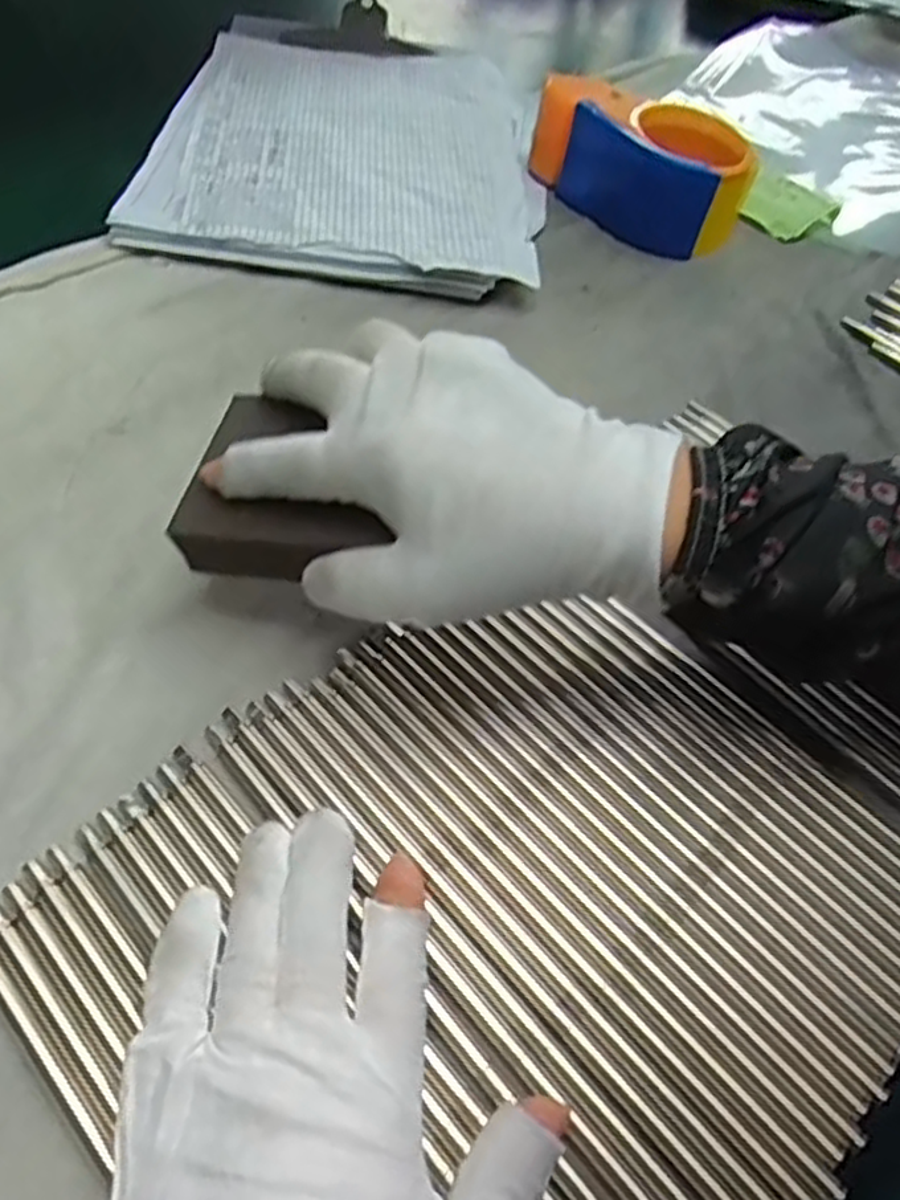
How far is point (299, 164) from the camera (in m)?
0.542
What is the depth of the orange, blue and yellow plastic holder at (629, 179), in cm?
54.1
